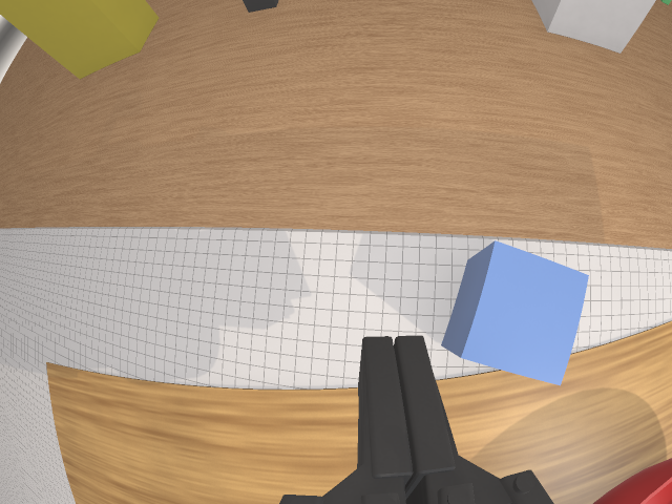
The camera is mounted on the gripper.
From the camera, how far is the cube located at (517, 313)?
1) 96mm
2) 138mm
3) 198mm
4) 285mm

1) 96mm

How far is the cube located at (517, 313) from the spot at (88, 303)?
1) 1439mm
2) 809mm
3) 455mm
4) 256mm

4) 256mm

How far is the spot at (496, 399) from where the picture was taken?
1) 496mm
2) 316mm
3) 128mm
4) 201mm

3) 128mm

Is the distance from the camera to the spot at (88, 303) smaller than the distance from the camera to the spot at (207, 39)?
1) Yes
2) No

1) Yes

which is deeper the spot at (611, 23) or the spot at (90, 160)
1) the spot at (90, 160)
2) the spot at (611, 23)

1) the spot at (90, 160)

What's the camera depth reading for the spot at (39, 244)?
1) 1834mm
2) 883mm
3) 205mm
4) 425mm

3) 205mm

